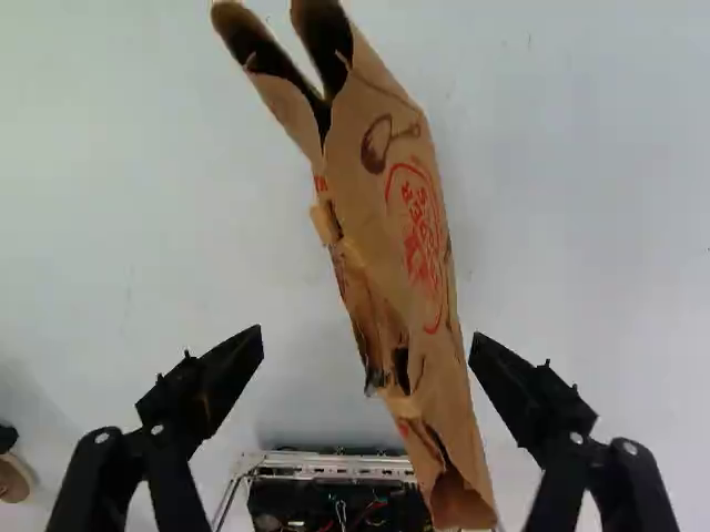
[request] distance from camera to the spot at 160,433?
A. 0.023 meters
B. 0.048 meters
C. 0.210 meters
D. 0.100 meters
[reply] D
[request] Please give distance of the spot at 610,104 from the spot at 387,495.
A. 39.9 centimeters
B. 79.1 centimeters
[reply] B
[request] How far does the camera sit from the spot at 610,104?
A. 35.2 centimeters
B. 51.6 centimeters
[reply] A
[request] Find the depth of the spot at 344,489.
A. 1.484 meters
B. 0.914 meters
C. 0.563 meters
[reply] C
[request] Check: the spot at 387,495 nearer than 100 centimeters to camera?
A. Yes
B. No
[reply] A
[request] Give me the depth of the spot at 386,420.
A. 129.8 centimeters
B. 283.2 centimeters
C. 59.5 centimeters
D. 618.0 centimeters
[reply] C
